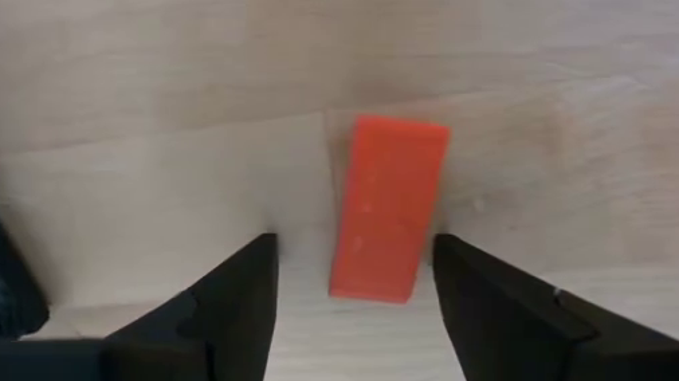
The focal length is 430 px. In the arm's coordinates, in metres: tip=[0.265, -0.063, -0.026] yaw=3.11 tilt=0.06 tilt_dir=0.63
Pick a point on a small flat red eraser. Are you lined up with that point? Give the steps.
Small flat red eraser: at (388, 205)
Where the gripper would land: (353, 249)
Gap right in the picture ≈ 0.005 m
Gap up in the picture ≈ 0.019 m
Picture right, in the arm's axes = (cos(yaw), sin(yaw)) = (cos(3.11), sin(3.11)) = (-1.000, 0.032)
Picture up, in the arm's axes = (-sin(yaw), cos(yaw)) = (-0.032, -1.000)
Move = gap right * picture right + gap up * picture up = 0.005 * (-1.000, 0.032) + 0.019 * (-0.032, -1.000) = (-0.006, -0.019) m
Goal = tip + move = (0.265, -0.063) + (-0.006, -0.019) = (0.259, -0.082) m
Length of the move = sqrt((-0.006)^2 + (-0.019)^2) = 0.01992 m
Lined up (within 0.02 m)? 0.01992 < 0.02, so yes
